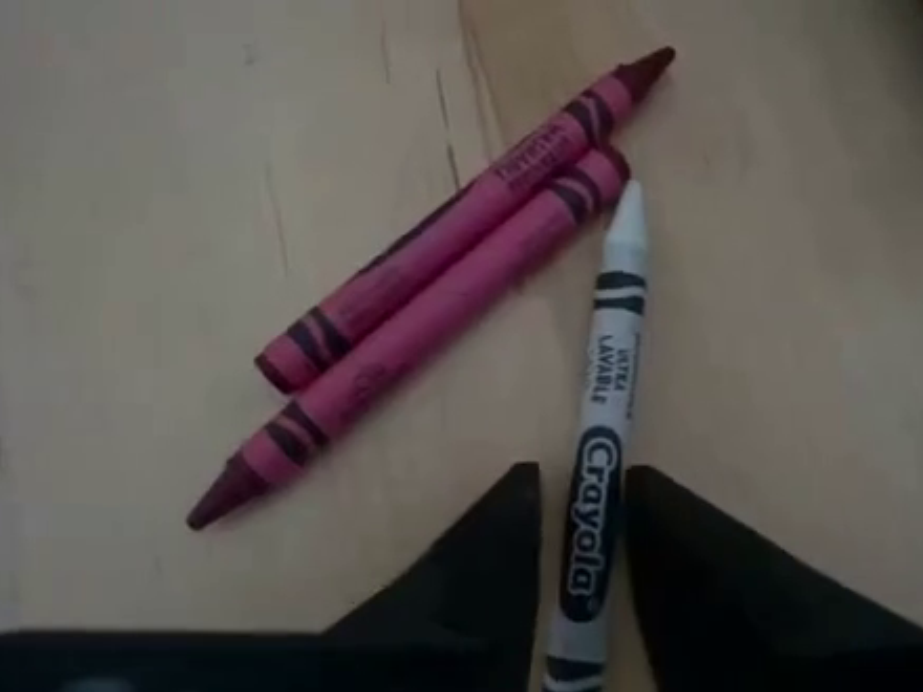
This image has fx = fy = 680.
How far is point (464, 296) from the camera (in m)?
0.102
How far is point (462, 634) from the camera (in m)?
0.058
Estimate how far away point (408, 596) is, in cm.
6.4
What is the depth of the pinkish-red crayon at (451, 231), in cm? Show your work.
Real span ~ 8.3 cm
Endpoints: (268, 381), (673, 50)
Apparent span = sqrt((673 - 268)**2 + (381 - 50)**2) = 523 px
Distance from the camera = focal length * real span / apparent span = 680 * 8.3 / 523 = 10.8 cm
